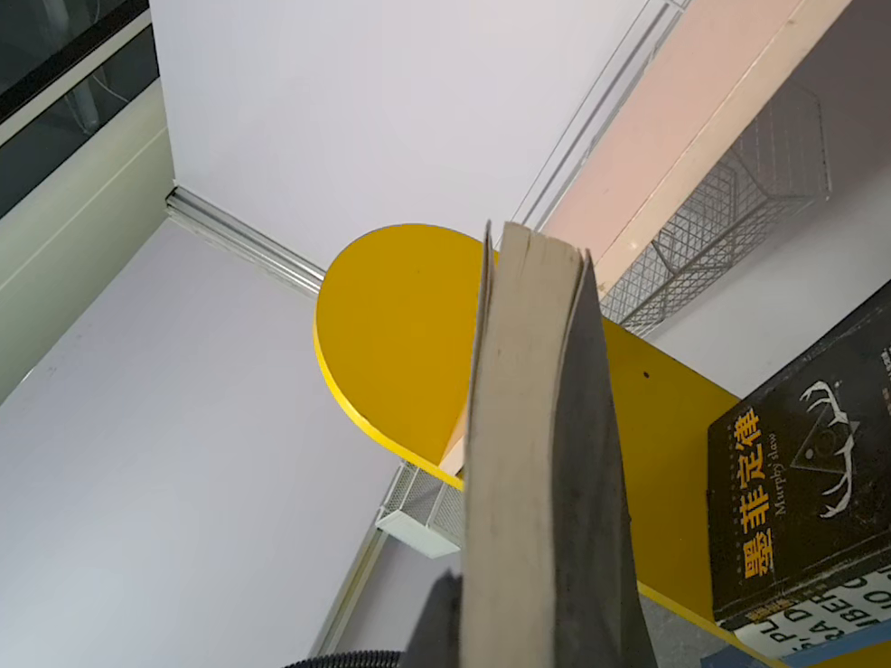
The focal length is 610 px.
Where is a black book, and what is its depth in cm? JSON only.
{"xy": [856, 469], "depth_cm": 35.4}
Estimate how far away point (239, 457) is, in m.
0.919
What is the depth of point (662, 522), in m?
0.445
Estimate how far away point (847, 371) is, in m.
0.392
